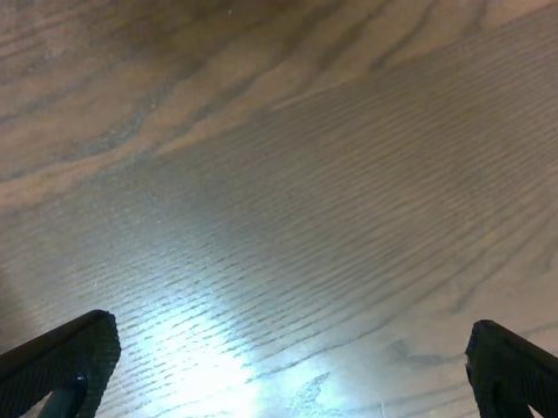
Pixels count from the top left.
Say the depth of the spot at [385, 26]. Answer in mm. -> 227 mm from the camera.
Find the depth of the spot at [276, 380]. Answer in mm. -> Somewhere near 260 mm.
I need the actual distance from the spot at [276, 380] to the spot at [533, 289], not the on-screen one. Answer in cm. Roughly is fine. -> Around 20 cm, point to point.
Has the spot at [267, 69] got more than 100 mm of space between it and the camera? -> Yes.
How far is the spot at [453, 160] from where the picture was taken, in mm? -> It's roughly 247 mm from the lens.
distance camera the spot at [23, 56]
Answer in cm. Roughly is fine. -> Its depth is about 21 cm.
